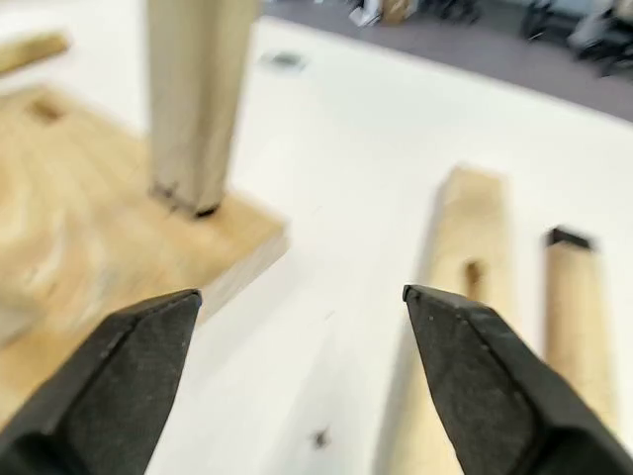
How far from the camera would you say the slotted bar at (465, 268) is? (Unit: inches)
7.3 in or so.
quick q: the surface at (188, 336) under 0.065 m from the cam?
no
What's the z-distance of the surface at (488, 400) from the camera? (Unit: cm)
About 6.0 cm from the camera.
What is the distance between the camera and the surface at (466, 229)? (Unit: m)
Around 0.205 m.
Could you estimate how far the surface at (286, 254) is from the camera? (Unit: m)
The camera is 0.200 m from the surface at (286, 254).
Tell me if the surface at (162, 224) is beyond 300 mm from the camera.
no
